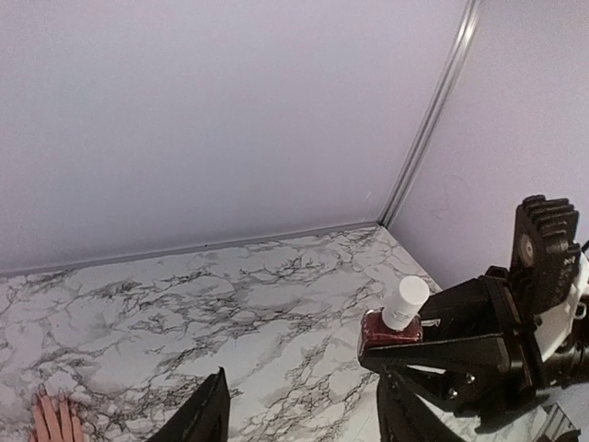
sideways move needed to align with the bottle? My estimate is 48 millimeters to the right.
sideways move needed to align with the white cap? My estimate is 48 millimeters to the right.
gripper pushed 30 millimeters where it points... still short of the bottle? Yep
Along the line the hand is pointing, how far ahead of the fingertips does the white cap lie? Approx. 48 millimeters.
